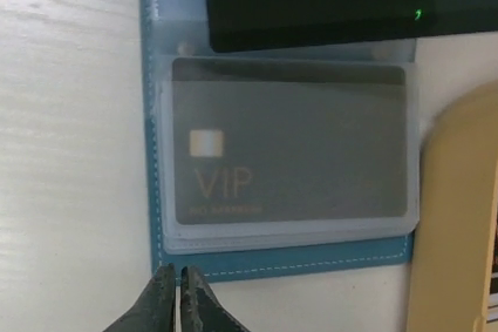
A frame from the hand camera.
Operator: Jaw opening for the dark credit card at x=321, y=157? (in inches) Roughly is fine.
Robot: About 2 inches, judging by the image.
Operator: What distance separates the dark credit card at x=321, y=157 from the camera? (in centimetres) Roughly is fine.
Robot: Roughly 17 centimetres.
